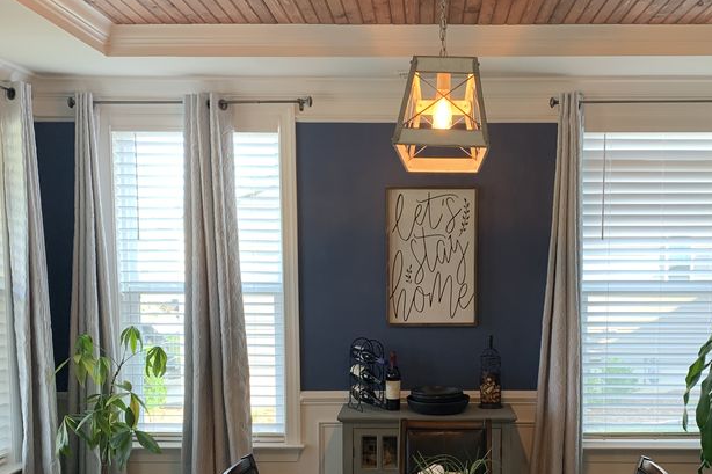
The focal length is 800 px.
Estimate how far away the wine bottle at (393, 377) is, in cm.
410.2
